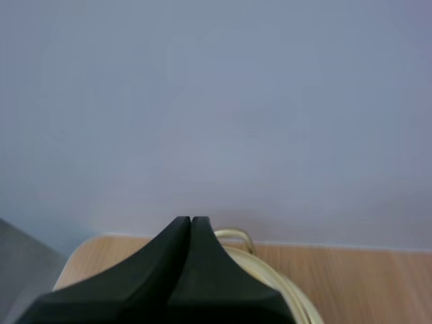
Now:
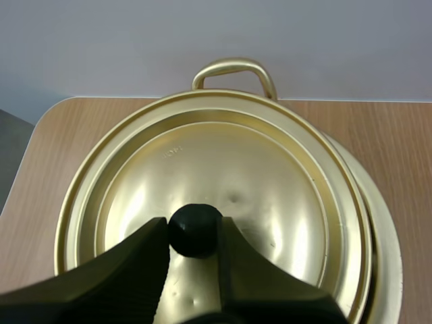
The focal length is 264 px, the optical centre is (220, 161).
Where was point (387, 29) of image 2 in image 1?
[317, 211]
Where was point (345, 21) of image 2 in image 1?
[291, 207]
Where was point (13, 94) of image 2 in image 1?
[56, 230]
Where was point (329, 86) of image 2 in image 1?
[292, 236]
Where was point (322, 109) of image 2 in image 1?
[290, 251]
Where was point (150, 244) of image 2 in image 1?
on the gripper
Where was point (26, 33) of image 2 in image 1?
[92, 201]
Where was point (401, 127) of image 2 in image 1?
[345, 267]
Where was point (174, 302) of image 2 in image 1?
out of view
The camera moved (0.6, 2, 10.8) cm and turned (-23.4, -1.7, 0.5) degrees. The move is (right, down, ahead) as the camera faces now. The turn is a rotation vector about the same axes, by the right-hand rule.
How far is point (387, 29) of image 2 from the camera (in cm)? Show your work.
Same point in image 1: (317, 211)
Lens distortion: small
Corrected for the turn = (317, 211) rotated by (23.4, 1.7, -0.5) degrees = (327, 101)
Parallax in y = 101 − 29 = 72 px
Pixels from centre = 101 − 161 = -60 px
Depth = (focal length × move down − pixels from centre × move ahead) ÷ parallax = (264 × 2 − (-60) × 10.8) ÷ 72 = (528 − (-648)) ÷ 72 = 1176 ÷ 72 = 16.3 cm
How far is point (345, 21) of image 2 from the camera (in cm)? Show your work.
Same point in image 1: (291, 207)
Lens distortion: small
Corrected for the turn = (291, 207) rotated by (23.4, 1.7, -0.5) degrees = (301, 97)
Parallax in y = 97 − 21 = 76 px
Pixels from centre = 97 − 161 = -64 px
Depth = (focal length × move down − pixels from centre × move ahead) ÷ parallax = (264 × 2 − (-64) × 10.8) ÷ 76 = (528 − (-691.2)) ÷ 76 = 1219.2 ÷ 76 = 16.0 cm
